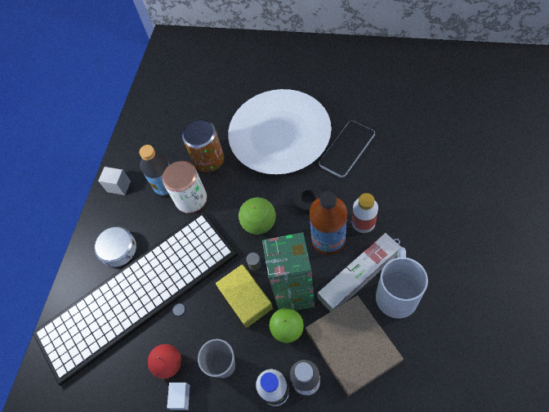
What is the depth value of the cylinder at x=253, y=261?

1037 millimeters.

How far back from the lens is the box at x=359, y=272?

999 millimeters.

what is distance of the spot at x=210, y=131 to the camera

1101 millimeters.

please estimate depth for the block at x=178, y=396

931 millimeters.

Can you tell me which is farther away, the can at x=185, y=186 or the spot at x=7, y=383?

The spot at x=7, y=383.

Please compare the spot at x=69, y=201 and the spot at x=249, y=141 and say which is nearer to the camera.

The spot at x=249, y=141.

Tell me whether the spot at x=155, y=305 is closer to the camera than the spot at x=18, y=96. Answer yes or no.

Yes.

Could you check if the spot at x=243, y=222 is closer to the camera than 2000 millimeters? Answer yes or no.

Yes.

